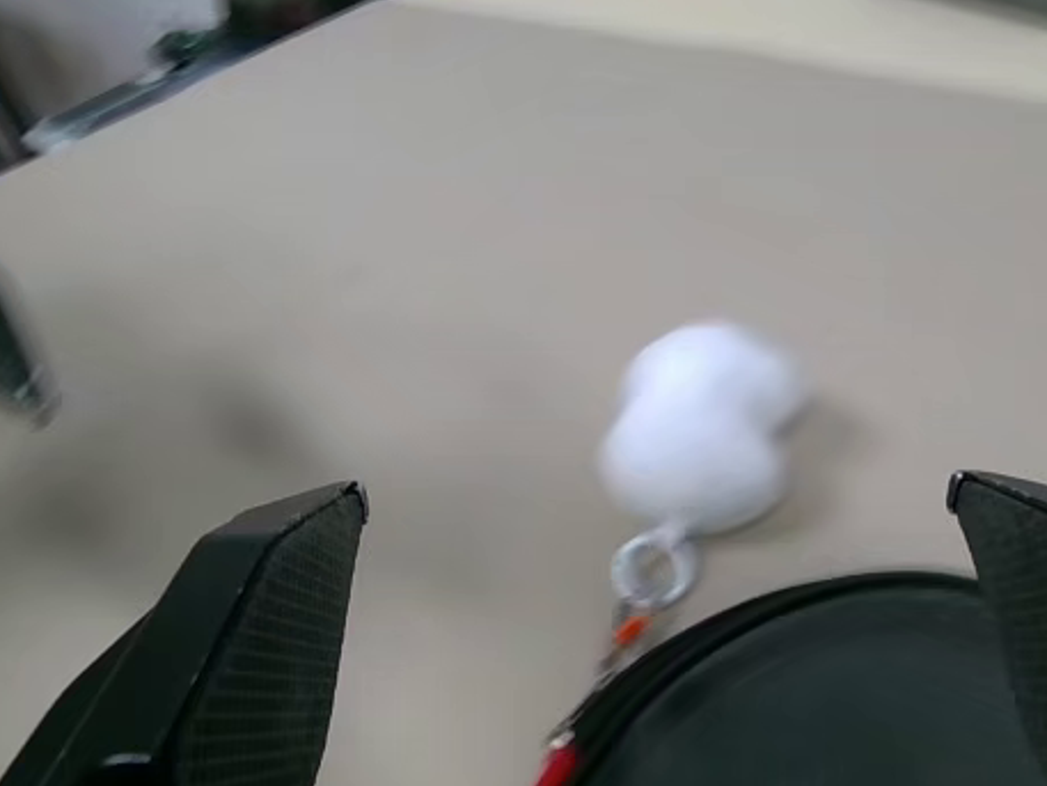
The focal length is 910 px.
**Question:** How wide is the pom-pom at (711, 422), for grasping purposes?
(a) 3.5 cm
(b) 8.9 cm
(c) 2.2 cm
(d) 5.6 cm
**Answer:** (d) 5.6 cm

